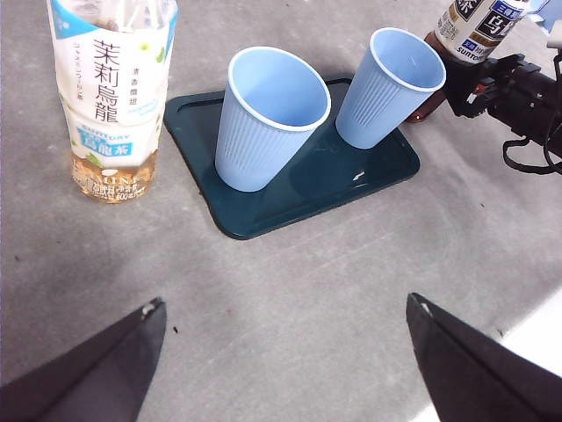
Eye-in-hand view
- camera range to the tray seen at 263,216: 37.3 cm
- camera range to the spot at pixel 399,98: 38.5 cm
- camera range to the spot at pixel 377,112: 40.8 cm
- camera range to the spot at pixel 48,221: 30.8 cm
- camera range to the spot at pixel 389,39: 41.2 cm
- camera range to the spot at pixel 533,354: 41.1 cm
